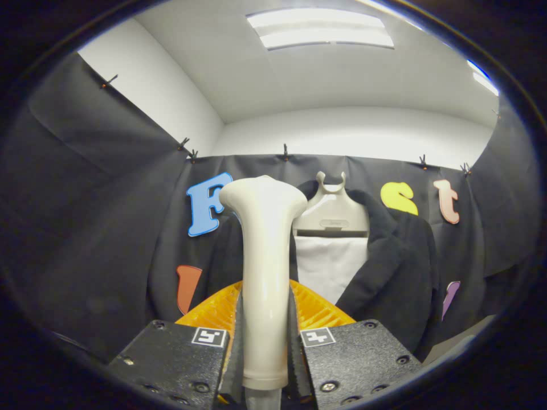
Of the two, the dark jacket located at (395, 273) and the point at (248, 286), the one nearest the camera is the point at (248, 286).
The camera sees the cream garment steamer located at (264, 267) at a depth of 11.6 cm.
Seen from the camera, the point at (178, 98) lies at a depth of 116.6 cm.
